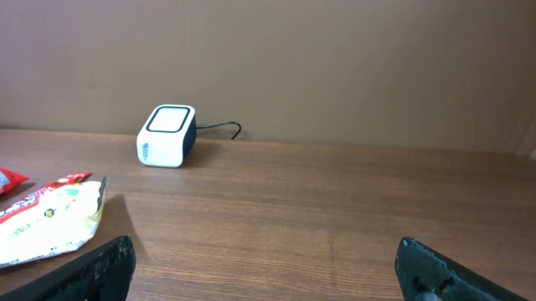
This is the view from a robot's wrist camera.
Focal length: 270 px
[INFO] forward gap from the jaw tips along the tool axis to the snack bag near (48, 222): 0.173m
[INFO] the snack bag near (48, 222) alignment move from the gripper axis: left 0.250m and down 0.134m
